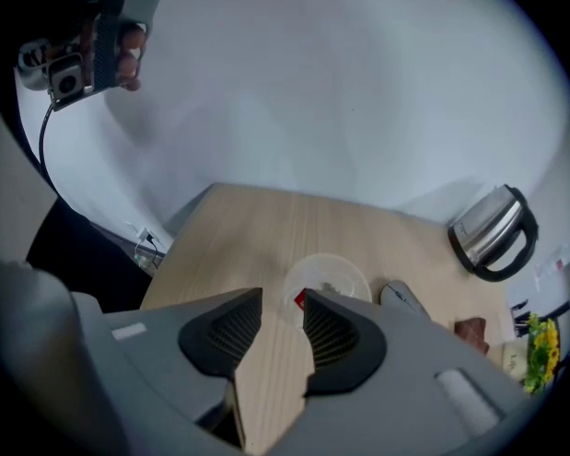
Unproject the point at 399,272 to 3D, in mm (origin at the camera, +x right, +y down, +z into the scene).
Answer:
(181, 72, 180)

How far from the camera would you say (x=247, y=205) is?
0.245 m

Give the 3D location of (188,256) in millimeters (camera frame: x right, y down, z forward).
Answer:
(-136, 41, 172)

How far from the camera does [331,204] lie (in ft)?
0.878

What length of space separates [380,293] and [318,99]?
0.942 ft

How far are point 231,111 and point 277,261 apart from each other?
0.247 m

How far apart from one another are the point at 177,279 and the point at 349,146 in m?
0.327

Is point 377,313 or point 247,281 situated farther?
point 247,281

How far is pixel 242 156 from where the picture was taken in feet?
0.787

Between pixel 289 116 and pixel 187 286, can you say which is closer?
pixel 187 286

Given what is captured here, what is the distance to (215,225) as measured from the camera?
212 millimetres

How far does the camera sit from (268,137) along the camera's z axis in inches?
8.23

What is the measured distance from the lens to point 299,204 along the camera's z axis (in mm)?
258

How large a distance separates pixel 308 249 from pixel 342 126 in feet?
0.649

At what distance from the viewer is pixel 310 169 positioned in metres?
0.246

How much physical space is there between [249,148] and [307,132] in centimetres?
10.7

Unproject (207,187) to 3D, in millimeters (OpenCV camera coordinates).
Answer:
(-188, -97, 304)

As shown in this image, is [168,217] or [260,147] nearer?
[260,147]

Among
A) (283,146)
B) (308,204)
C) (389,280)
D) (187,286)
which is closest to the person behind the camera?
(187,286)

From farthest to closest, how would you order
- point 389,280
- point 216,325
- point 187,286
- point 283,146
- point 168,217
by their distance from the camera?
point 168,217 > point 283,146 > point 389,280 > point 187,286 > point 216,325

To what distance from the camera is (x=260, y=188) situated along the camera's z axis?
0.284 meters

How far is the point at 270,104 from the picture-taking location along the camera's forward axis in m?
0.167

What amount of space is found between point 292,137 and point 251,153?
80 mm
